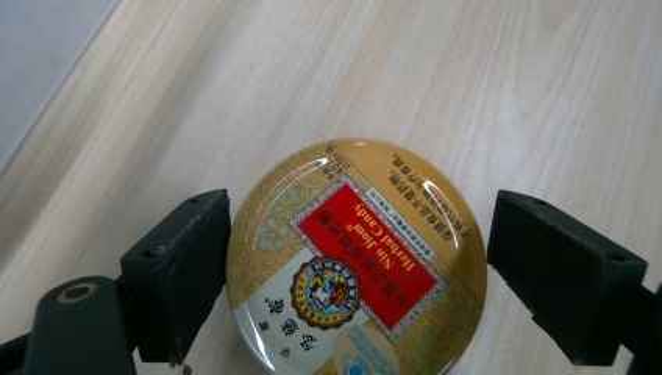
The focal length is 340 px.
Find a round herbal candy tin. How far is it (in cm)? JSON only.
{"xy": [356, 269], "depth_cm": 8.9}
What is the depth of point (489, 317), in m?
0.112
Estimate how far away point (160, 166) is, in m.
0.117
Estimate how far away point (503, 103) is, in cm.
13.0
